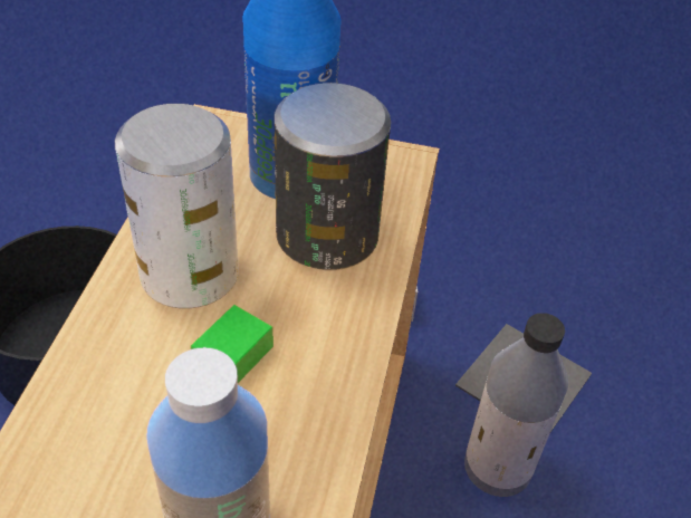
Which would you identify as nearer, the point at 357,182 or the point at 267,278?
the point at 357,182

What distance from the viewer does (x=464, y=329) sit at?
0.919 m

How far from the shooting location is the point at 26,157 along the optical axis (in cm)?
108.0

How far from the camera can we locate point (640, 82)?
127.2 cm

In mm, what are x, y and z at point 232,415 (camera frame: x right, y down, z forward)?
(-49, 68, 370)

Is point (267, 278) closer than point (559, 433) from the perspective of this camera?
Yes

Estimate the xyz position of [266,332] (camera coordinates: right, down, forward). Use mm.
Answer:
(-49, 45, 524)

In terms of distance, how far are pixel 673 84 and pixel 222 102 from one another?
2.215ft

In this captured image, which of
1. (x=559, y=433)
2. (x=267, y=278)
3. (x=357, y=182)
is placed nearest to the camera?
(x=357, y=182)

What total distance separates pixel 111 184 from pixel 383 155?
0.603m

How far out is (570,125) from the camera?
1187 mm

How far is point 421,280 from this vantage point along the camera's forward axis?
967mm

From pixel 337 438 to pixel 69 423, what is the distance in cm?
15.6

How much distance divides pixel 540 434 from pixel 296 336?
0.274 metres

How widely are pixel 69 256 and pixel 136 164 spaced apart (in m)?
0.451

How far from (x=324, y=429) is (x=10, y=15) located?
1061mm

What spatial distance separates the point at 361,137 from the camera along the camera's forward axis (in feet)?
1.704

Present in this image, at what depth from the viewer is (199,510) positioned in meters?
0.390

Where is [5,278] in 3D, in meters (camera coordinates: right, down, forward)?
(-0.342, 0.020, 0.859)

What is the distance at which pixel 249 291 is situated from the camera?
0.574 meters

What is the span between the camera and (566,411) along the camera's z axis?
852 millimetres

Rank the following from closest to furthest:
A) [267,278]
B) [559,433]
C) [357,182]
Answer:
[357,182]
[267,278]
[559,433]
